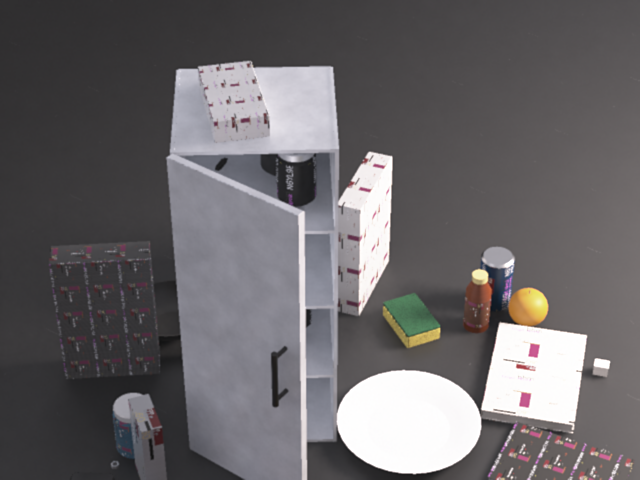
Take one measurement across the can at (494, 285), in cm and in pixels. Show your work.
Real span ≈ 13.2 cm
Edge pixels: (492, 311), (499, 247)
Apparent span = sqrt((499 - 492)^2 + (311 - 247)^2) = 64 px
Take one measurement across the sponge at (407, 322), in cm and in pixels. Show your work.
Real span ≈ 7.9 cm
Edge pixels: (396, 331), (427, 309)
Apparent span = sqrt((427 - 396)^2 + (331 - 309)^2) = 38 px
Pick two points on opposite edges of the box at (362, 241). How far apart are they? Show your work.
Real span ≈ 31.4 cm
Edge pixels: (360, 312), (366, 156)
Apparent span = sqrt((366 - 360)^2 + (312 - 156)^2) = 156 px
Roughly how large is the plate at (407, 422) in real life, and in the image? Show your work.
Real span ≈ 26.2 cm
Edge pixels: (337, 422), (480, 422)
Apparent span = 480 - 337 = 143 px
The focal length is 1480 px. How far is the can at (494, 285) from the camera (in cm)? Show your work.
Depth = focal length * real span / apparent span = 1480 * 13.2 / 64 = 305.2 cm
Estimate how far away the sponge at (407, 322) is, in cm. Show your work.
Depth = focal length * real span / apparent span = 1480 * 7.9 / 38 = 307.7 cm
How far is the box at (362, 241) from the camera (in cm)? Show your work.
Depth = focal length * real span / apparent span = 1480 * 31.4 / 156 = 297.9 cm
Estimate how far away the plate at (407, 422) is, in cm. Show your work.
Depth = focal length * real span / apparent span = 1480 * 26.2 / 143 = 271.2 cm
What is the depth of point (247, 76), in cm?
239.5
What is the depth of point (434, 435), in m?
2.710
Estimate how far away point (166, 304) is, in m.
2.991
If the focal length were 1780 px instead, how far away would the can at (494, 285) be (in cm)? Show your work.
Depth = focal length * real span / apparent span = 1780 * 13.2 / 64 = 367.1 cm
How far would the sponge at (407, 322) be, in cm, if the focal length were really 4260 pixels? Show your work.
Depth = focal length * real span / apparent span = 4260 * 7.9 / 38 = 885.6 cm
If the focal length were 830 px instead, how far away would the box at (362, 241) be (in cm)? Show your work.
Depth = focal length * real span / apparent span = 830 * 31.4 / 156 = 167.1 cm
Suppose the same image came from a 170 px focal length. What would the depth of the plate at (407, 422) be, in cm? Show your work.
Depth = focal length * real span / apparent span = 170 * 26.2 / 143 = 31.1 cm
